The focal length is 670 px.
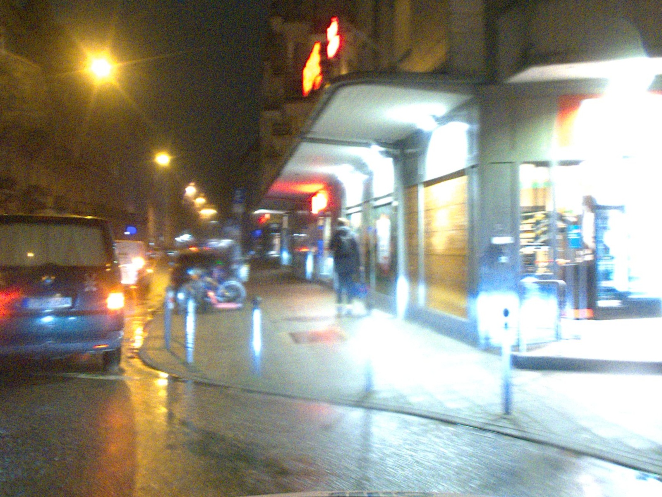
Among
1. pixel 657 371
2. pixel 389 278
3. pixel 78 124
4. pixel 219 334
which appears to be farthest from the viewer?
pixel 78 124

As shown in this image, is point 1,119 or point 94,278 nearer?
point 94,278

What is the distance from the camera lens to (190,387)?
26.7 ft

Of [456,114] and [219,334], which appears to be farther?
[219,334]

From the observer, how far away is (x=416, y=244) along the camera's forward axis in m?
12.4

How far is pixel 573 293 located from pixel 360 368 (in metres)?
3.05

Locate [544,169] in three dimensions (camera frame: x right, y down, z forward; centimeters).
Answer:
(287, -101, 889)

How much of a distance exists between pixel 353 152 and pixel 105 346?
334 inches

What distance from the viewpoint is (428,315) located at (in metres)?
11.7

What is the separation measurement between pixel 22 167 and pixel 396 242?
36.4 m

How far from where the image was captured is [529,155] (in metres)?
8.91

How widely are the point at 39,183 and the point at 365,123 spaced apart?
136ft

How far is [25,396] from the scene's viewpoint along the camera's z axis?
742cm

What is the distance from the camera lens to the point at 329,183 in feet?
72.9

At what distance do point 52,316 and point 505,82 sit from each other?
642 centimetres

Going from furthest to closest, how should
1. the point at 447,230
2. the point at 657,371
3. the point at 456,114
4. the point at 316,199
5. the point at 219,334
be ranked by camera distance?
the point at 316,199 > the point at 219,334 > the point at 447,230 > the point at 456,114 > the point at 657,371

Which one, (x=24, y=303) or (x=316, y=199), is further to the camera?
(x=316, y=199)

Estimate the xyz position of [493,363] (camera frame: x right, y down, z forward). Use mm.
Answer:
(2110, 1412, 8620)

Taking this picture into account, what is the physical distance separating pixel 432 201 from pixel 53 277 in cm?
629

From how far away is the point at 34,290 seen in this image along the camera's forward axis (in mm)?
7669

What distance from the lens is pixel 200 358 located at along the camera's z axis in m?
9.39

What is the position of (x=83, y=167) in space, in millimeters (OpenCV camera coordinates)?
(-20741, -6511, 56557)

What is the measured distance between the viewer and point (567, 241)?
8862mm
